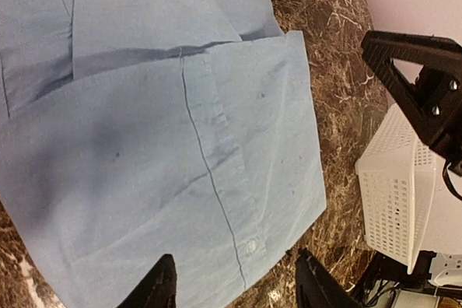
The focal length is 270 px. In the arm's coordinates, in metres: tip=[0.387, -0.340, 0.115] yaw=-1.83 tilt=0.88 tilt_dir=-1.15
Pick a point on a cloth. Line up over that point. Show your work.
Cloth: at (153, 127)
Going straight down, the gripper lands at: (141, 218)
Gap right in the image ~ 0.008 m
Gap up in the image ~ 0.059 m
Image right, in the arm's axes = (cos(yaw), sin(yaw)) = (cos(-1.83), sin(-1.83)) = (-0.256, -0.967)
Image up, in the arm's axes = (-sin(yaw), cos(yaw)) = (0.967, -0.256)
Move = gap right * image right + gap up * image up = 0.008 * (-0.256, -0.967) + 0.059 * (0.967, -0.256) = (0.055, -0.023) m
Goal = tip + move = (0.387, -0.340) + (0.055, -0.023) = (0.442, -0.363) m
Distance to move = sqrt(0.055**2 + (-0.023)**2) = 0.060 m
Lined up to begin with (within 0.02 m)? 0.060 >= 0.02, so no
